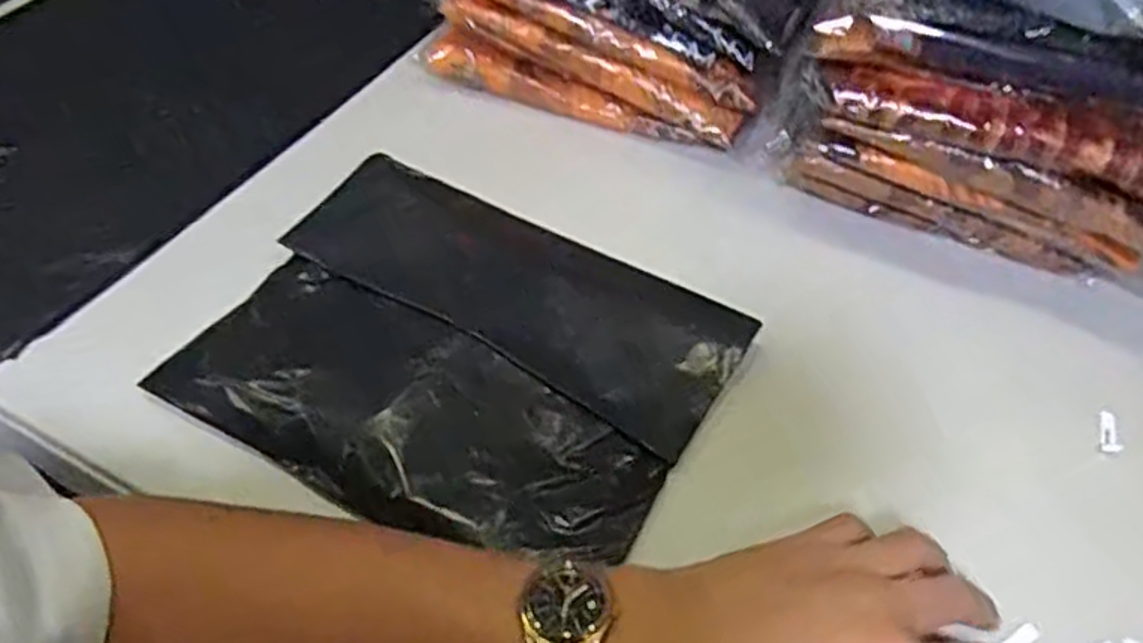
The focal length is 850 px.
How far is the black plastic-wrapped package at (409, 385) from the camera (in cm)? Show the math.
Endpoints: (179, 349), (632, 548)
Actual span ≈ 28.3 cm
Span in pixels = √((632 - 179)² + (548 - 349)²) = 495 px
Distance = focal length × actual span / span in pixels = 850 × 28.3 / 495 = 48.6 cm
